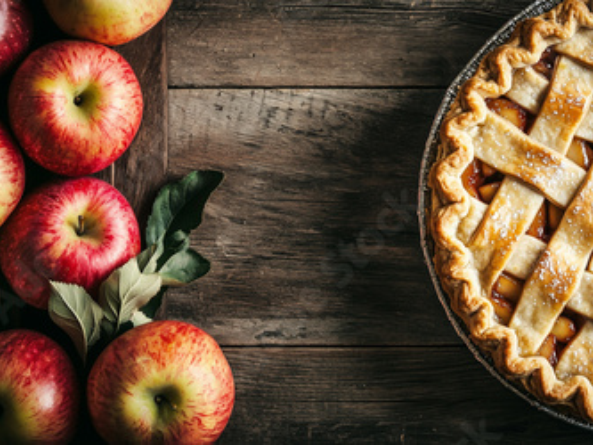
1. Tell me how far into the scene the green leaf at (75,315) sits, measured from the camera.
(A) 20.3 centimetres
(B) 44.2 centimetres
B
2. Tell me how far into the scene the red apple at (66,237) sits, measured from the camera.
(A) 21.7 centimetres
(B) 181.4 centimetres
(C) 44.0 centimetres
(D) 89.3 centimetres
C
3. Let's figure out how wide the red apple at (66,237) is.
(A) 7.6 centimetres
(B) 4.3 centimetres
A
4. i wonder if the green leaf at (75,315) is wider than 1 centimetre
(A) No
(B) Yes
B
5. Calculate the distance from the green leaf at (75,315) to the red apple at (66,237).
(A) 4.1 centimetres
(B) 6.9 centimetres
A
